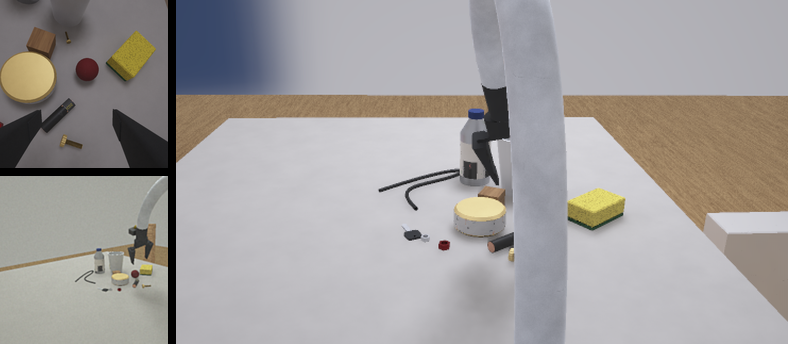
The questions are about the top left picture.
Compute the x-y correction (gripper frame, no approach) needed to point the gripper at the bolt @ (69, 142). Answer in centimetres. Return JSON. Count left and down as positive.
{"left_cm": 1.9, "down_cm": 7.9}

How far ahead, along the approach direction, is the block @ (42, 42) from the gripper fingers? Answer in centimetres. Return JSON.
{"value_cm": 10.8}

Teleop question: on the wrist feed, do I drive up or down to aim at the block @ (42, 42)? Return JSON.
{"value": "up"}

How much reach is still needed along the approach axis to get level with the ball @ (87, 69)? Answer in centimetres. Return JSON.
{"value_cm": 10.0}

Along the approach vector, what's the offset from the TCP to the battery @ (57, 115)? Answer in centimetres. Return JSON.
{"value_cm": 8.3}

